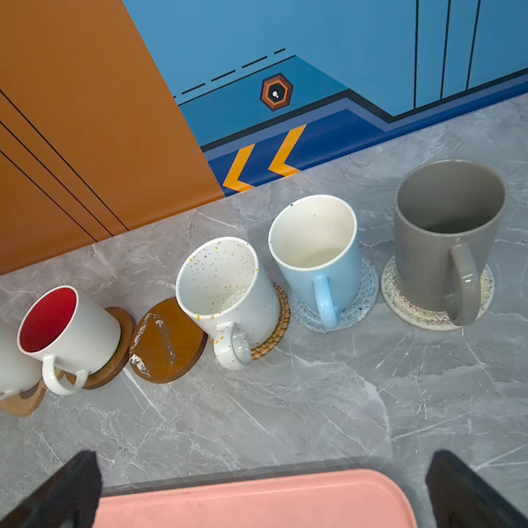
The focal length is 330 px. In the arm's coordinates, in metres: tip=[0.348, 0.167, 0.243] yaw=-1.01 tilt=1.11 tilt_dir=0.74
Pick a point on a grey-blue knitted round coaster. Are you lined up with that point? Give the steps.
Grey-blue knitted round coaster: at (368, 293)
Spot straight below the gripper: (358, 505)
Offset right in the image: about 0.042 m
Offset up in the image: about 0.185 m
Image right, in the arm's axes = (cos(yaw), sin(yaw)) = (cos(-1.01), sin(-1.01)) = (0.532, -0.847)
Image up, in the arm's axes = (-sin(yaw), cos(yaw)) = (0.847, 0.532)
Move = offset right * image right + offset up * image up = 0.042 * (0.532, -0.847) + 0.185 * (0.847, 0.532) = (0.179, 0.063) m
Target = tip + move = (0.348, 0.167) + (0.179, 0.063) = (0.527, 0.230) m
Length of the move = sqrt(0.179^2 + 0.063^2) = 0.190 m
Lined up (within 0.02 m)? 0.190 >= 0.02, so no
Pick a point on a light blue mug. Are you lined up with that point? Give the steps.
Light blue mug: at (313, 231)
Spot straight below the gripper: (358, 505)
Offset right in the image: about -0.001 m
Offset up in the image: about 0.225 m
Image right, in the arm's axes = (cos(yaw), sin(yaw)) = (cos(-1.01), sin(-1.01)) = (0.532, -0.847)
Image up, in the arm's axes = (-sin(yaw), cos(yaw)) = (0.847, 0.532)
Move = offset right * image right + offset up * image up = -0.001 * (0.532, -0.847) + 0.225 * (0.847, 0.532) = (0.190, 0.121) m
Target = tip + move = (0.348, 0.167) + (0.190, 0.121) = (0.538, 0.288) m
Length of the move = sqrt(0.190^2 + 0.121^2) = 0.225 m
Lined up (within 0.02 m)? 0.225 >= 0.02, so no
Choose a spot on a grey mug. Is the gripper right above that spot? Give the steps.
Grey mug: at (451, 192)
Spot straight below the gripper: (358, 505)
Offset right in the image: about 0.127 m
Offset up in the image: about 0.210 m
Image right, in the arm's axes = (cos(yaw), sin(yaw)) = (cos(-1.01), sin(-1.01)) = (0.532, -0.847)
Image up, in the arm's axes = (-sin(yaw), cos(yaw)) = (0.847, 0.532)
Move = offset right * image right + offset up * image up = 0.127 * (0.532, -0.847) + 0.210 * (0.847, 0.532) = (0.245, 0.004) m
Target = tip + move = (0.348, 0.167) + (0.245, 0.004) = (0.593, 0.171) m
Length of the move = sqrt(0.245^2 + 0.004^2) = 0.245 m
Lined up (within 0.02 m)? 0.245 >= 0.02, so no
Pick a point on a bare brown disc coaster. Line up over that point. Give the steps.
Bare brown disc coaster: at (168, 343)
Spot straight below the gripper: (358, 505)
Offset right in the image: about -0.208 m
Offset up in the image: about 0.166 m
Image right, in the arm's axes = (cos(yaw), sin(yaw)) = (cos(-1.01), sin(-1.01)) = (0.532, -0.847)
Image up, in the arm's axes = (-sin(yaw), cos(yaw)) = (0.847, 0.532)
Move = offset right * image right + offset up * image up = -0.208 * (0.532, -0.847) + 0.166 * (0.847, 0.532) = (0.030, 0.264) m
Target = tip + move = (0.348, 0.167) + (0.030, 0.264) = (0.378, 0.431) m
Length of the move = sqrt(0.030^2 + 0.264^2) = 0.266 m
Already lined up (within 0.02 m)? 0.266 >= 0.02, so no
